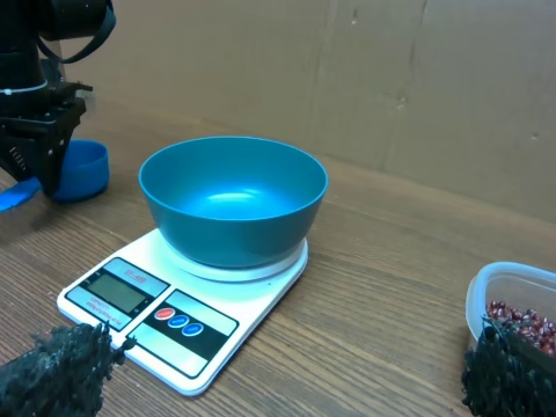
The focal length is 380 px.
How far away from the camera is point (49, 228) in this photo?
0.419 metres

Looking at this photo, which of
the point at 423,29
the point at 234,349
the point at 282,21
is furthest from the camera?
the point at 282,21

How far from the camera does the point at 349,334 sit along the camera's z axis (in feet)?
1.058

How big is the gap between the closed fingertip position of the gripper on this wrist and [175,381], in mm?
198

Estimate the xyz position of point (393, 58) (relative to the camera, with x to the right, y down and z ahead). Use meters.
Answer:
(0.173, -0.225, 0.555)

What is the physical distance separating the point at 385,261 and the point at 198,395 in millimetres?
242

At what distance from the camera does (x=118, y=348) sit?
0.900 ft

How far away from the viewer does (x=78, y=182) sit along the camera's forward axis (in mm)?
447

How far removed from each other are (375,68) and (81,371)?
1.915 feet

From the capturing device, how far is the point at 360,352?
307mm

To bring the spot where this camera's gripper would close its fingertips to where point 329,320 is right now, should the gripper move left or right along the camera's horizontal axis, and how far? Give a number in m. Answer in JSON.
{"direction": "right", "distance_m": 0.042}

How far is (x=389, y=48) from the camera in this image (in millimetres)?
552

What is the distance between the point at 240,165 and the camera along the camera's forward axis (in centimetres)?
41.9

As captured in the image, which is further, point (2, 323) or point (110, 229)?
point (110, 229)

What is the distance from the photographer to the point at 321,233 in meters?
0.454

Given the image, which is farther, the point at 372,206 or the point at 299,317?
the point at 372,206

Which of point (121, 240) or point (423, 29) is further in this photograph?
point (423, 29)

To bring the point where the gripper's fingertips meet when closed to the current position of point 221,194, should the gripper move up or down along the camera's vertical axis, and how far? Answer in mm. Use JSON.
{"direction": "up", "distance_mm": 50}

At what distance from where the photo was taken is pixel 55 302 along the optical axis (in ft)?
1.076

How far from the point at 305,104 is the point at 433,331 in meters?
0.446

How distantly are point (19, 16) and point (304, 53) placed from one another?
1.336ft

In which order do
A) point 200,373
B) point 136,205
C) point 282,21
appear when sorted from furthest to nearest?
point 282,21
point 136,205
point 200,373

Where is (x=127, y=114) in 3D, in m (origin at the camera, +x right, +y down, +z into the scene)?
(-0.303, -0.191, 0.771)

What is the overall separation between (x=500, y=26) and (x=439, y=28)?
0.251 ft

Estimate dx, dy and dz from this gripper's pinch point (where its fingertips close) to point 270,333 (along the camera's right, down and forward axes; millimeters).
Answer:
(-10, 70, 223)

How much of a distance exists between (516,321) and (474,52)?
376 millimetres

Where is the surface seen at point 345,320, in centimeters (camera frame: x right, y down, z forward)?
(6.1, 10.0, 33.6)
